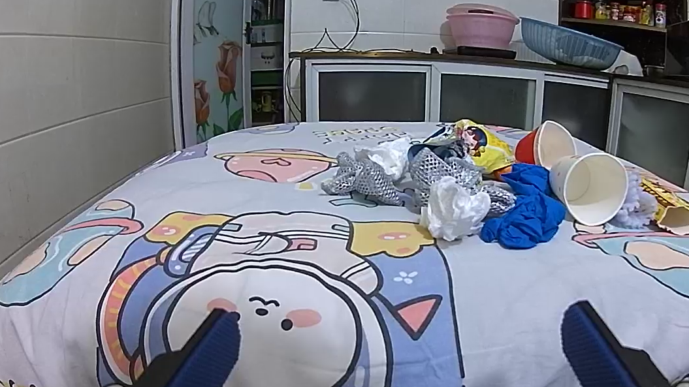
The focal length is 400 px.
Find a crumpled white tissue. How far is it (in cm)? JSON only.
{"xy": [453, 208], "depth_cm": 31.7}
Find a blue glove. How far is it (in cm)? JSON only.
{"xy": [525, 211], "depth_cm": 33.9}
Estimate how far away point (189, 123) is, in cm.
211.9
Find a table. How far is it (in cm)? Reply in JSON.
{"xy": [282, 329], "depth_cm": 22.5}
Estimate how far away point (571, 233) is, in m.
0.350
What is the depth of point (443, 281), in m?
0.270
